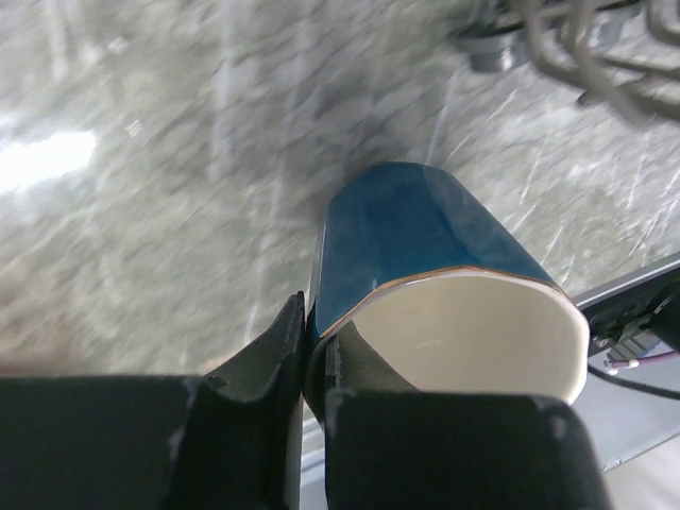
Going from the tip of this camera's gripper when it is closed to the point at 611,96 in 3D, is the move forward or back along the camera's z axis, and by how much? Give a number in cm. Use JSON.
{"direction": "back", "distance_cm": 3.6}

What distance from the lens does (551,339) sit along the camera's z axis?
0.130 m

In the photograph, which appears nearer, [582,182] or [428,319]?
[428,319]

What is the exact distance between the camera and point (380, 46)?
0.569ft

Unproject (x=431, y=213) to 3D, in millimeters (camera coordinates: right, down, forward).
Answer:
(32, -15, 142)

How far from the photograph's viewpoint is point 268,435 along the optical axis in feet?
0.160

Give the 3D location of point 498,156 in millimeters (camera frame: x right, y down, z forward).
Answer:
(89, -56, 231)

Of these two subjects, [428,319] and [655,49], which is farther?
[655,49]

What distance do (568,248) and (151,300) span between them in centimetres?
28.3

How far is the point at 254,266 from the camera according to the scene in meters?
0.215

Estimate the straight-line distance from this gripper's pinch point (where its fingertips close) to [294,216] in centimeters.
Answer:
7.1

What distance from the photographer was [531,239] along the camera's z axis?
28.4 centimetres

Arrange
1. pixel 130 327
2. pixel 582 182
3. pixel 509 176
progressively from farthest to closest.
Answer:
1. pixel 582 182
2. pixel 509 176
3. pixel 130 327

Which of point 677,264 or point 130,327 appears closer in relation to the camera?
point 130,327

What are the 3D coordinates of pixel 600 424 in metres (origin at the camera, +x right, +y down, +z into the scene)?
(0.365, 0.232, 0.572)

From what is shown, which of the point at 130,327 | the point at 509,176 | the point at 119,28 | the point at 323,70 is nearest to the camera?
the point at 119,28

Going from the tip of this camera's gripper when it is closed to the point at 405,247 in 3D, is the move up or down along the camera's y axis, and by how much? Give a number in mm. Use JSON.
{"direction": "up", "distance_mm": 21}

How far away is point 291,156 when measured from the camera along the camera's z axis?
0.617ft

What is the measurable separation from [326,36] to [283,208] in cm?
7.8

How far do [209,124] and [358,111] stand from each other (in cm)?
6.5

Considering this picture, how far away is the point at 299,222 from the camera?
210mm

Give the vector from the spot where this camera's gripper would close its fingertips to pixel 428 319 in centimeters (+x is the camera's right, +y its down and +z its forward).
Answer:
(4.3, 0.8, 2.4)

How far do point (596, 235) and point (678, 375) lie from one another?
408 millimetres

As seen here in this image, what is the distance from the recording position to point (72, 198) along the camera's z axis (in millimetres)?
165

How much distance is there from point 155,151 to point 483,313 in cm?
14.4

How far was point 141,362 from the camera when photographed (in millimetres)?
226

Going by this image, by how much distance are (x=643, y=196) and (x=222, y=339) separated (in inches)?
12.22
